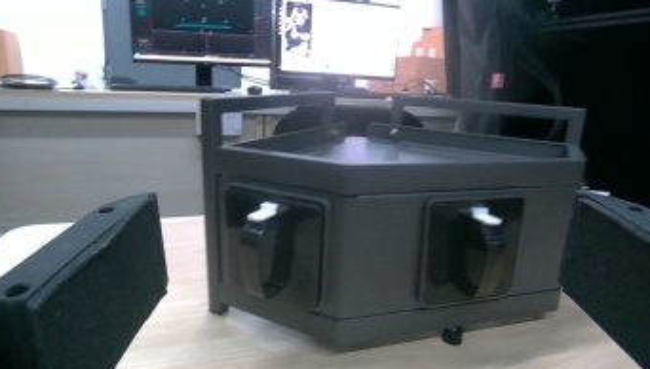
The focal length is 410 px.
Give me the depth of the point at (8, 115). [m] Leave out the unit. 1.33
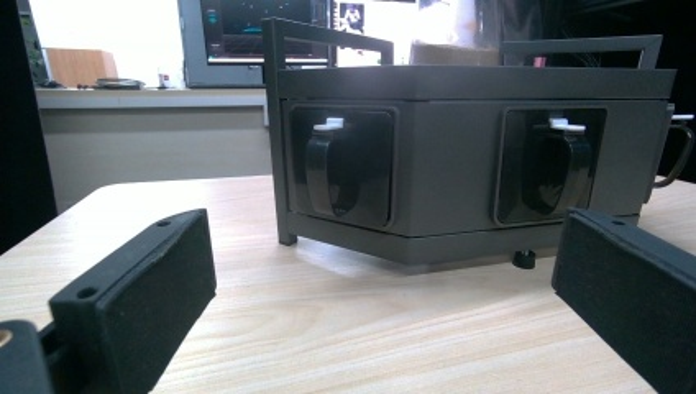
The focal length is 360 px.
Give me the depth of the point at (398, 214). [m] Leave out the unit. 0.22
